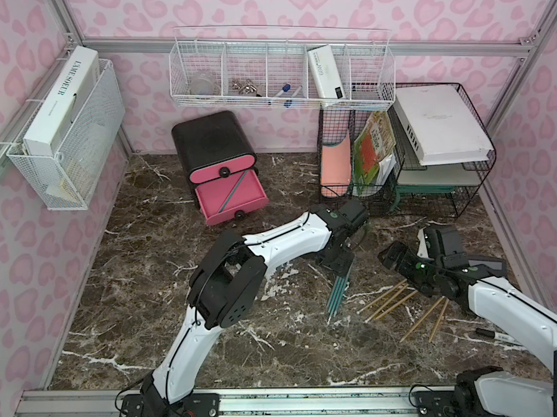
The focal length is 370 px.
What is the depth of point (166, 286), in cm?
93.1
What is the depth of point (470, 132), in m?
0.941
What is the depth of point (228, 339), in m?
0.851
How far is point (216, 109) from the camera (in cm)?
113.7
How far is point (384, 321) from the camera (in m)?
0.875
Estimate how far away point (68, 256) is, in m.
0.963
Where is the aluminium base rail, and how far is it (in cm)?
(94, 415), 76.3 cm
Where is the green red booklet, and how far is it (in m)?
(375, 149), 1.034 m
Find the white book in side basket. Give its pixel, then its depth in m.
(56, 116), 0.694 m
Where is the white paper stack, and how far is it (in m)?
(444, 129), 0.937 m
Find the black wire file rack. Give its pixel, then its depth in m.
(361, 159), 1.110 m
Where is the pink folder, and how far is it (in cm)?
(335, 162), 115.0 cm
